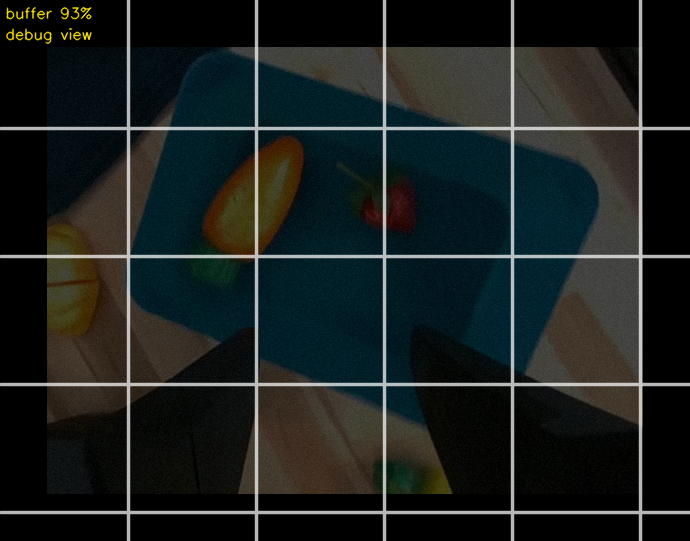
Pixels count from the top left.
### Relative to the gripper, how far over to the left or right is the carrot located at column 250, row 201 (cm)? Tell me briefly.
Looks like 3.7 centimeters to the left.

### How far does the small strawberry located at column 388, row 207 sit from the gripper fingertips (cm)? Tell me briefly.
My estimate: 11.5 centimeters.

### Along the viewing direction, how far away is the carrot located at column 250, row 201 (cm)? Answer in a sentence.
It's about 20.6 centimeters away.

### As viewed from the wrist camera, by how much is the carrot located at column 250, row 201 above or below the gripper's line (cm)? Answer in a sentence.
Move 1.7 centimeters up.

